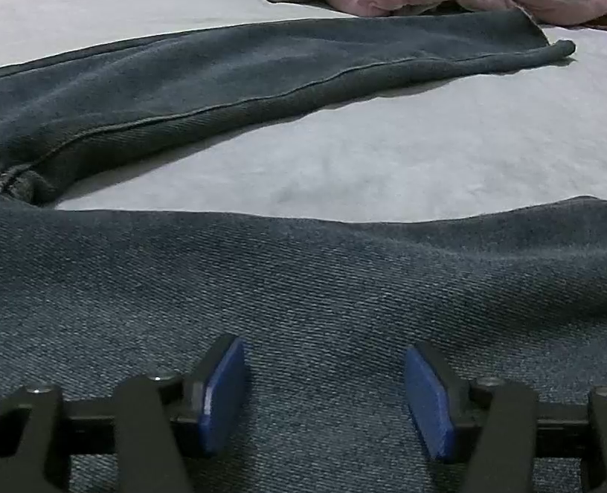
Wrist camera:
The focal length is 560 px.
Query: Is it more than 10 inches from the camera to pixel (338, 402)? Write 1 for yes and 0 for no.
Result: 0
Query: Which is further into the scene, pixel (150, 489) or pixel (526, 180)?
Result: pixel (526, 180)
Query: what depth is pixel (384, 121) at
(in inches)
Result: 13.5
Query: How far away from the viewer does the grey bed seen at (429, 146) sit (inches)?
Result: 12.4
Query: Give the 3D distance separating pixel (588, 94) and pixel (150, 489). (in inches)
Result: 18.8
